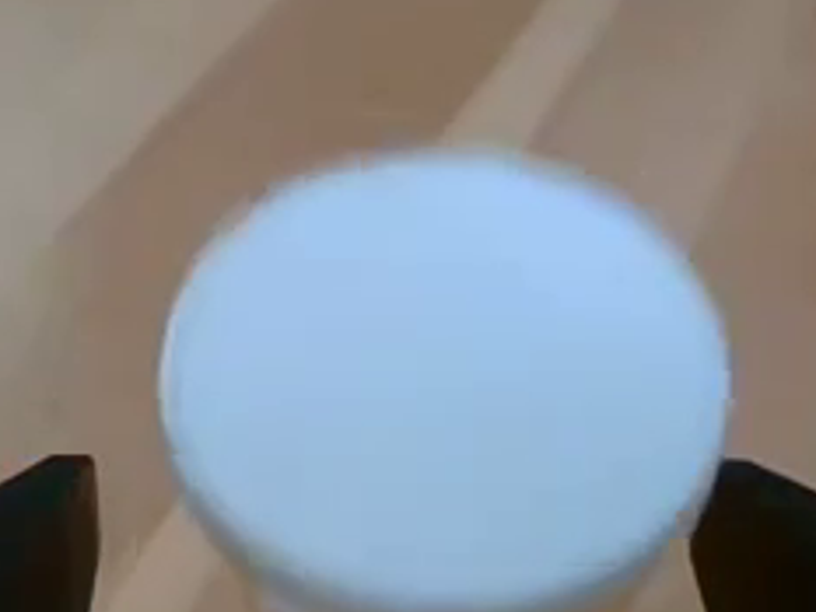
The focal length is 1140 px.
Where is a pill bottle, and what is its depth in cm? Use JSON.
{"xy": [450, 477], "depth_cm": 9.1}
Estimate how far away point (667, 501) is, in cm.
8.8
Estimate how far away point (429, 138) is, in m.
0.201
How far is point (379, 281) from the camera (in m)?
0.103
